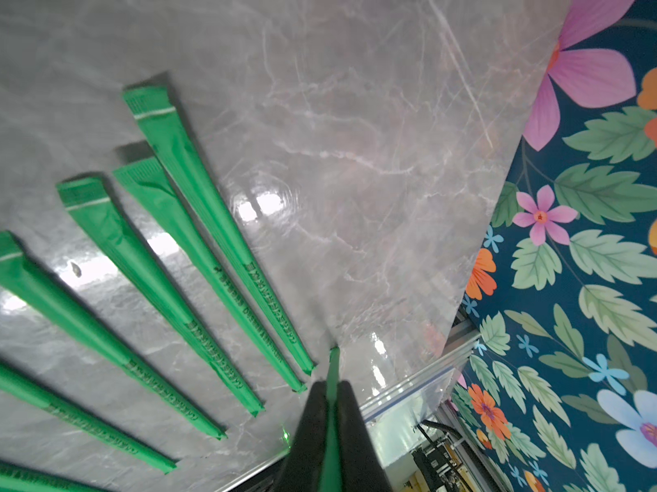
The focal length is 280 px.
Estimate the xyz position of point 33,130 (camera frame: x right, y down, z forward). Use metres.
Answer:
(-0.088, -0.032, 0.080)

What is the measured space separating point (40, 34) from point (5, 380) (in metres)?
0.135

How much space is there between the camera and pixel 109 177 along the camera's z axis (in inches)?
3.77

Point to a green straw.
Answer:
[333, 362]

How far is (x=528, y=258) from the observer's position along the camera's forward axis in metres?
0.307

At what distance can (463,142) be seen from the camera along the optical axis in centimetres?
16.7

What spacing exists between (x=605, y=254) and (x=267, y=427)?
1.141 ft

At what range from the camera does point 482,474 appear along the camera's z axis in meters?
0.532

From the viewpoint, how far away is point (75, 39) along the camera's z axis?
0.073 m

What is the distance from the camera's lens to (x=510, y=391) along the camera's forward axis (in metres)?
0.413

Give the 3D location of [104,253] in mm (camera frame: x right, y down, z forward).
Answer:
(-88, 3, 106)

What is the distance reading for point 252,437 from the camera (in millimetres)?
290

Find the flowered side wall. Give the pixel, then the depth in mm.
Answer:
(599, 256), 243 mm

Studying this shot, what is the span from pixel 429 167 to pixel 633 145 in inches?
6.23

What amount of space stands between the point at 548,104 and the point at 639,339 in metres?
0.202

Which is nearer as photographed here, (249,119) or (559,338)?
(249,119)

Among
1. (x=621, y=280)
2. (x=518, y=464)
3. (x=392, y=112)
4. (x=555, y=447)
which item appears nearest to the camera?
(x=392, y=112)

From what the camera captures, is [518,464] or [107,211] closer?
[107,211]

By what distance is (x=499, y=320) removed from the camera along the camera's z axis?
38.4 cm
